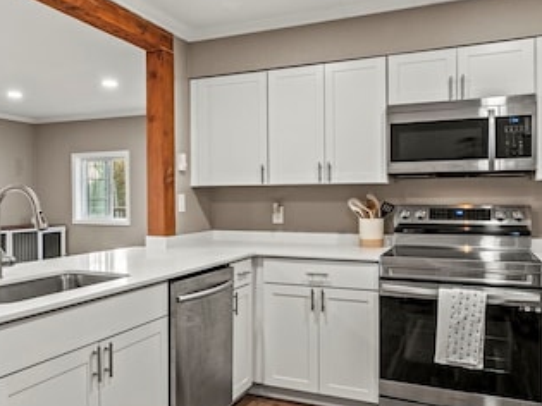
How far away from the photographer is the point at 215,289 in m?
2.71

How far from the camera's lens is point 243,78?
3.70m

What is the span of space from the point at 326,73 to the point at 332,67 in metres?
0.05

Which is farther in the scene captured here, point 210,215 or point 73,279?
point 210,215

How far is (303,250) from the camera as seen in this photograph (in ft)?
10.6

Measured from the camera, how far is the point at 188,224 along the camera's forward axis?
379 centimetres

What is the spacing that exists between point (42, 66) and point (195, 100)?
195cm

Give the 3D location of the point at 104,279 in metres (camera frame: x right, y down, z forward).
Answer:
(-0.75, 0.34, 2.27)

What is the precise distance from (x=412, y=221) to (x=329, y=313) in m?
0.84

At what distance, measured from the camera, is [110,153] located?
7409 mm

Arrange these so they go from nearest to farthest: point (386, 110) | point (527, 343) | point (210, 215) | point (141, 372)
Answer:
point (141, 372), point (527, 343), point (386, 110), point (210, 215)

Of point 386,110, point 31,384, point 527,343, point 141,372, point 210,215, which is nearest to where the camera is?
point 31,384

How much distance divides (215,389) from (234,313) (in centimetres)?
44

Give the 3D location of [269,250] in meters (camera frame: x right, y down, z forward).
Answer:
(-0.02, 0.29, 3.19)

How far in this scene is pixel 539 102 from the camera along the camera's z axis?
3.02 metres

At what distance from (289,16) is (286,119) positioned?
0.68 meters

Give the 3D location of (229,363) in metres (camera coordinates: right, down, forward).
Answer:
(-0.24, 0.90, 2.87)

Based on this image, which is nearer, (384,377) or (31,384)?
(31,384)

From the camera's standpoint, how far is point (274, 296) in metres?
3.15

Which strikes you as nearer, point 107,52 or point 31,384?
point 31,384

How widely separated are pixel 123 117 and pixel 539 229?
573 cm

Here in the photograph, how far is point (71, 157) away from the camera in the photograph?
25.0 feet

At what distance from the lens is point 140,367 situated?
83.6 inches
